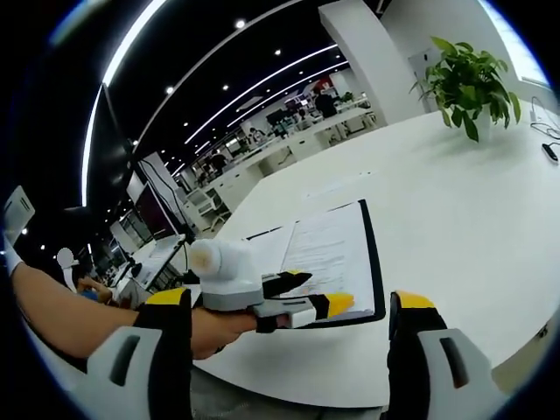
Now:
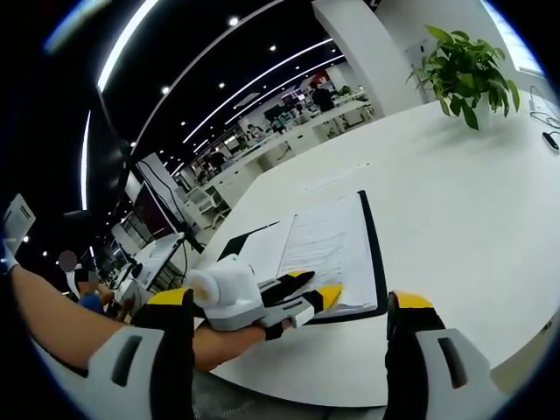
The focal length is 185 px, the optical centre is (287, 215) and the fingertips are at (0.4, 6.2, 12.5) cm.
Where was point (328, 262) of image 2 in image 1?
[329, 268]
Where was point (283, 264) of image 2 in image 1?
[284, 268]
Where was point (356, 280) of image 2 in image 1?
[355, 286]
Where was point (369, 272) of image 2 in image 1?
[368, 279]
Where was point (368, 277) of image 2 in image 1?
[367, 284]
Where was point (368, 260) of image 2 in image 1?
[367, 267]
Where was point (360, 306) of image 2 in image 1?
[360, 312]
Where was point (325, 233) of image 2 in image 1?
[327, 240]
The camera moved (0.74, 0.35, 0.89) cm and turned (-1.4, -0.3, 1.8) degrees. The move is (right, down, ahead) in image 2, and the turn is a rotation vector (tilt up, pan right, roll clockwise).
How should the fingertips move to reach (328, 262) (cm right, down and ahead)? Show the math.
Match in image 1: (329, 268)
Lens distortion: small
Without the rotation = (329, 268) rotated by (1.4, 0.3, -1.8) degrees = (331, 262)
Parallax in x = 331 - 328 = 3 px, too small to triangulate
Estimated depth ~ 31.0 cm
Right of the camera ~ 7.2 cm
Down from the camera ~ 8.2 cm
From the fingertips = (right, down, depth) - fingertips = (7.2, 8.2, 31.0) - (0.4, 6.2, 12.5) = (6.8, 2.0, 18.5) cm
Between the fingers? no
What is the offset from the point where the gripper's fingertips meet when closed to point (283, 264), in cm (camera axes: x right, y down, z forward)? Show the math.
Match in image 1: (284, 268)
Lens distortion: small
Without the rotation = (284, 268) rotated by (1.4, 0.3, -1.8) degrees = (287, 263)
Parallax in x = 287 - 283 = 4 px, too small to triangulate
Estimated depth ~ 37.3 cm
Right of the camera ~ -0.7 cm
Down from the camera ~ 10.3 cm
From the fingertips = (right, down, depth) - fingertips = (-0.7, 10.3, 37.3) - (0.4, 6.2, 12.5) = (-1.1, 4.1, 24.8) cm
Between the fingers? no
